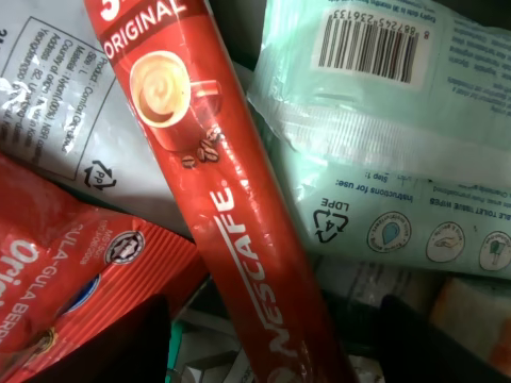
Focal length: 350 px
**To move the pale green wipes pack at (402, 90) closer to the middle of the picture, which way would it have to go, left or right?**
left

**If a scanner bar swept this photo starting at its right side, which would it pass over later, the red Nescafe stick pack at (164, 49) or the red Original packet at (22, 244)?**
the red Original packet

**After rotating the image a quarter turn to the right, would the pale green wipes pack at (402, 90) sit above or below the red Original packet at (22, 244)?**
below

